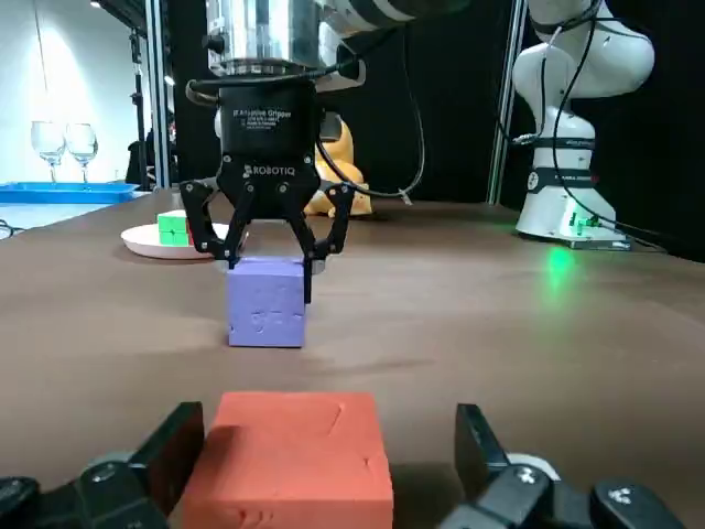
The approach depth from the fingertips to the purple foam block is about 17.9 centimetres.
Lining my fingers up with the purple foam block takes a sideways move of 6.4 centimetres to the left.
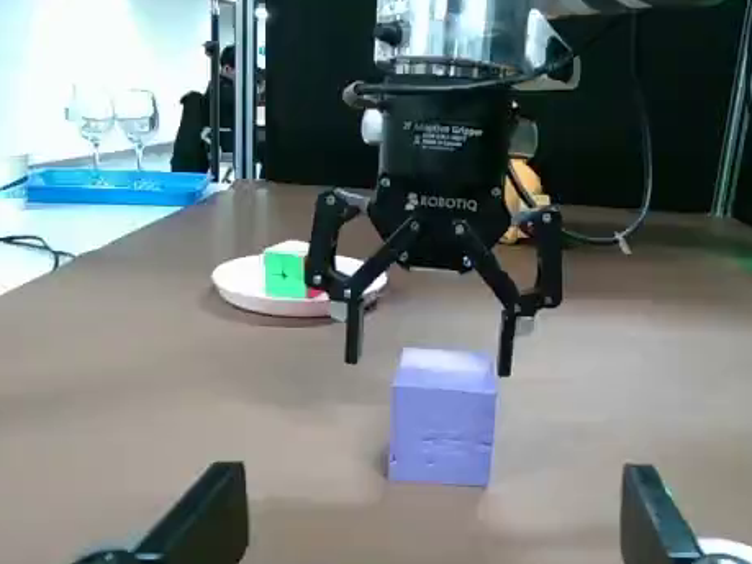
The approach depth from the fingertips to the purple block @ (444, 413) is about 19.4 centimetres.
